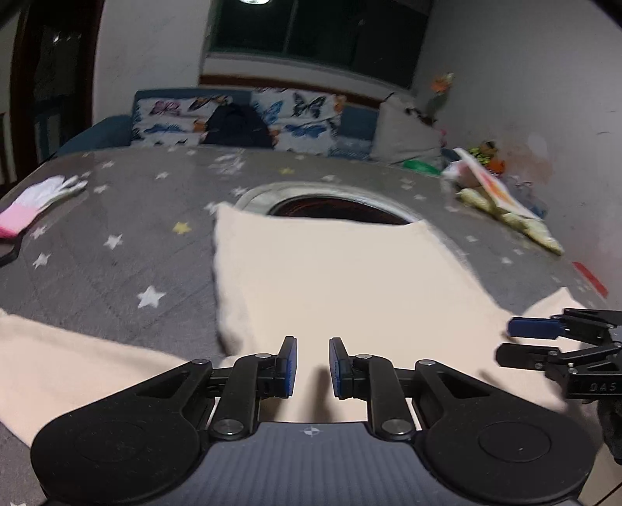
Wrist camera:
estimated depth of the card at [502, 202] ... 56 cm
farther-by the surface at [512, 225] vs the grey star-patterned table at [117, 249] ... 31 cm
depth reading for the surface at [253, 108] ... 144 cm
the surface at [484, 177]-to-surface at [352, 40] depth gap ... 150 cm
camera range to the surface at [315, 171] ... 50 cm
